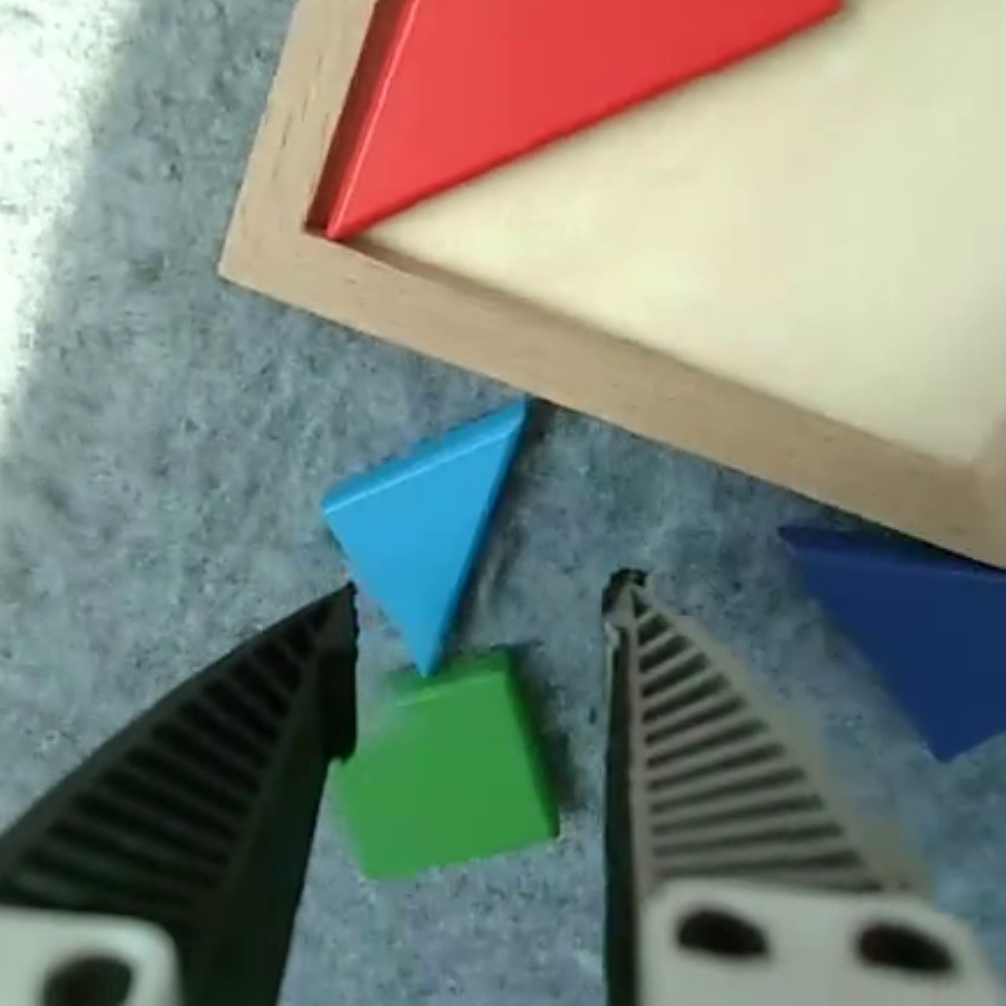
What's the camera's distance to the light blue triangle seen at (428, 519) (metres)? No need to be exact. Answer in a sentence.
From where the picture was taken, the light blue triangle seen at (428, 519) is about 0.16 metres away.
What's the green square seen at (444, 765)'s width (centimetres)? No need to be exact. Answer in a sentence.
Edge to edge, the green square seen at (444, 765) spans 4 centimetres.
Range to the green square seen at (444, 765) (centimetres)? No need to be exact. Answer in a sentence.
The z-distance from the camera to the green square seen at (444, 765) is 17 centimetres.
